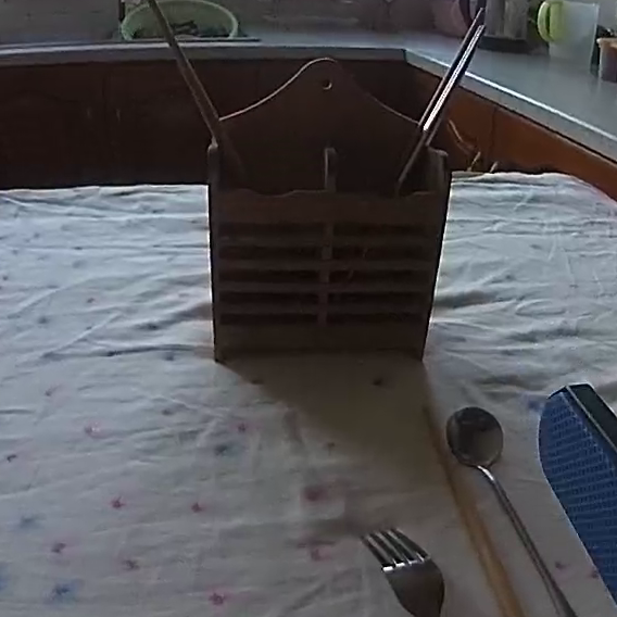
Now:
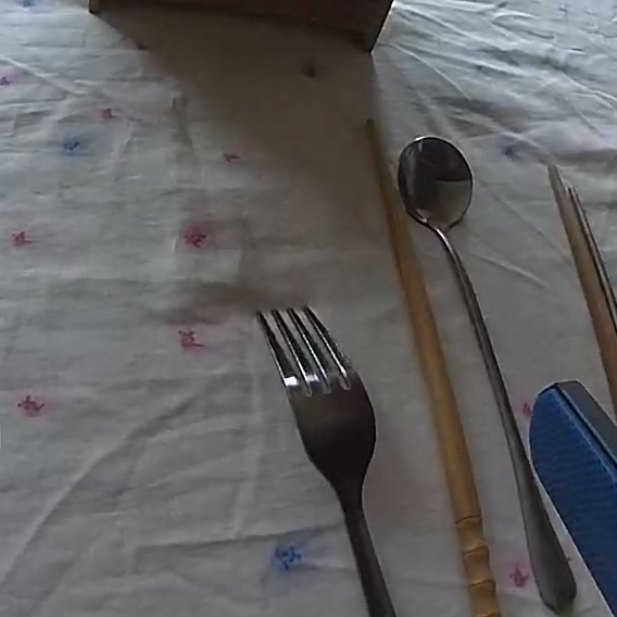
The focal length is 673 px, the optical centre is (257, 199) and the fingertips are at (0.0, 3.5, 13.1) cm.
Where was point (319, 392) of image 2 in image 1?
[405, 567]
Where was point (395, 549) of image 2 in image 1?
out of view
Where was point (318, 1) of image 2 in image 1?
[377, 332]
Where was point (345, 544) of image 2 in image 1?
out of view
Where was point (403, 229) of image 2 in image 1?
[456, 473]
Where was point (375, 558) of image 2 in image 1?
out of view
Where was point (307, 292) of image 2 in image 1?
[393, 519]
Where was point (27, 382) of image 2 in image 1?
[213, 586]
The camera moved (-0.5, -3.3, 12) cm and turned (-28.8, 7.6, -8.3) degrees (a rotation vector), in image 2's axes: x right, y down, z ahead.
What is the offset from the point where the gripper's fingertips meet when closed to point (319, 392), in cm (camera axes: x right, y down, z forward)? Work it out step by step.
Match in image 1: (405, 567)
Lens distortion: too large to triangulate
Depth: about 18.7 cm
Right of the camera: about 1.8 cm
Down from the camera: about 5.5 cm
Offset = (right, down, depth) - fingertips = (1.8, 5.5, 18.7) - (0.0, 3.5, 13.1) = (1.8, 2.0, 5.6) cm
Between the fingers? no
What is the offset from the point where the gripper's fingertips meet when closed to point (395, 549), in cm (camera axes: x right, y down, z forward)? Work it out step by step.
Match in image 1: out of view, so can't triangulate
Depth: about 16.7 cm
Right of the camera: about 3.9 cm
Down from the camera: about 9.8 cm
Offset = (right, down, depth) - fingertips = (3.9, 9.8, 16.7) - (0.0, 3.5, 13.1) = (3.9, 6.3, 3.6) cm
Between the fingers? no
